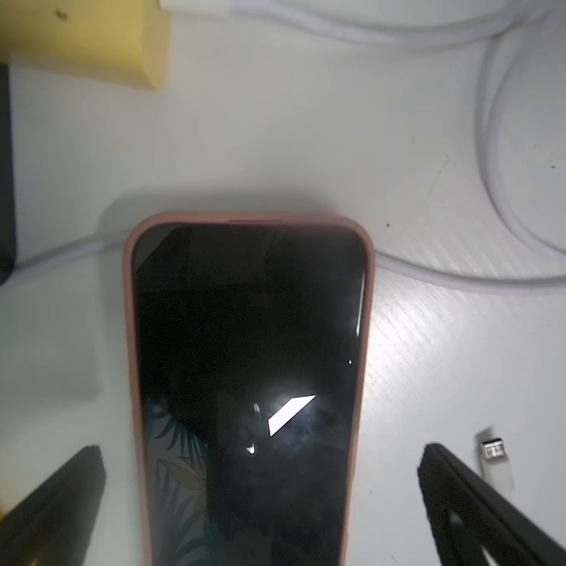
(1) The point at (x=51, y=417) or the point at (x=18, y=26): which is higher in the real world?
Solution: It's the point at (x=18, y=26).
